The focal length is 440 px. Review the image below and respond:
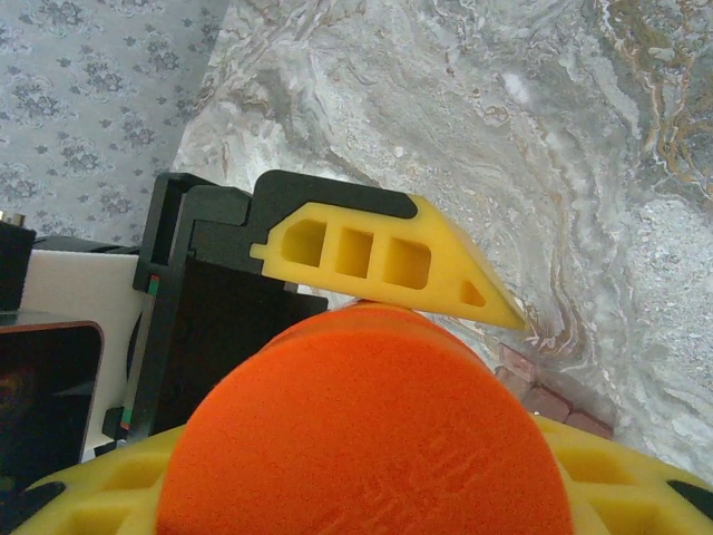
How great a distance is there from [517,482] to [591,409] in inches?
12.21

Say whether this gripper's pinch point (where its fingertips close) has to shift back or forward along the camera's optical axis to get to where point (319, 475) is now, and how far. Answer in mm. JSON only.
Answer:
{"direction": "back", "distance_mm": 45}

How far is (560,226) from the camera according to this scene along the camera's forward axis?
32.6 cm

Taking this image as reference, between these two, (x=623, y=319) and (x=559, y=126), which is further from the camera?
(x=559, y=126)

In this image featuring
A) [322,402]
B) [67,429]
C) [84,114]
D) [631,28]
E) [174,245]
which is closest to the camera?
[322,402]

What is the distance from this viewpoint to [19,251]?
79mm

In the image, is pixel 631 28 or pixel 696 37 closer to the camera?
pixel 696 37

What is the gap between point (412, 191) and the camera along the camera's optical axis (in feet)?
1.32

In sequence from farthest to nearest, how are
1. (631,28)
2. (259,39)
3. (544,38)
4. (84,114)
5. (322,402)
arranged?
(84,114) → (259,39) → (544,38) → (631,28) → (322,402)

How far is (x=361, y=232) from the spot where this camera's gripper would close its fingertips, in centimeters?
4.4

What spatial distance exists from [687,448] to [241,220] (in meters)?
0.32

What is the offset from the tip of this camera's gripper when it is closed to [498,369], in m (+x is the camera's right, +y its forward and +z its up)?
(0.111, 0.252, -0.045)

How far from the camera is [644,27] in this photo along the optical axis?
300mm

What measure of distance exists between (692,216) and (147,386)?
325 millimetres

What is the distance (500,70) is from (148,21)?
0.49 metres

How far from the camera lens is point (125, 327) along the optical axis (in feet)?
0.38

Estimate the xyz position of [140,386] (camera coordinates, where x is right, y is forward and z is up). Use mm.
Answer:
(-56, 112, -31)

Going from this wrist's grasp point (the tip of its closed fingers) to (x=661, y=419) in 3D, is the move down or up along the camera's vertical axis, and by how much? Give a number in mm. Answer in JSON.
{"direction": "down", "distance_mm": 64}

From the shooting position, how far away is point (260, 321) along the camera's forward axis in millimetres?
140

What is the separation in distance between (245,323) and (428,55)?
355mm

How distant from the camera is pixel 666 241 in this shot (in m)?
0.29

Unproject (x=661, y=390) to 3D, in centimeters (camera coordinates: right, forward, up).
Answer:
(19.9, 28.3, -8.1)

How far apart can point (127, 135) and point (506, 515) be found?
722 millimetres

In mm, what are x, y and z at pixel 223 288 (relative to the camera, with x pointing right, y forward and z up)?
(-39, 125, -6)

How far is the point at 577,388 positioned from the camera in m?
0.31

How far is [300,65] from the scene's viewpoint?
0.50 meters

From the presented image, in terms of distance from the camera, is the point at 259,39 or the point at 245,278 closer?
the point at 245,278
